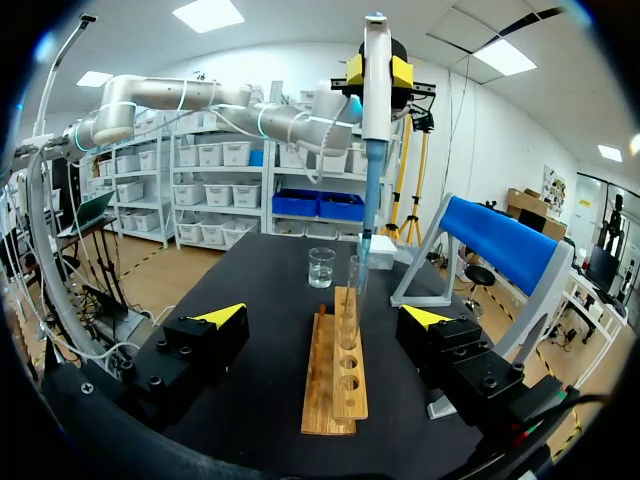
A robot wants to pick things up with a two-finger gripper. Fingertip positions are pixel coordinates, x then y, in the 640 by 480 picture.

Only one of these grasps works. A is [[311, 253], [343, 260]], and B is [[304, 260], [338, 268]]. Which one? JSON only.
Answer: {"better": "B", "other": "slips"}

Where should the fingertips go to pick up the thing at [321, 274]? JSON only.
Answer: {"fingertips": [[304, 262], [337, 265]]}

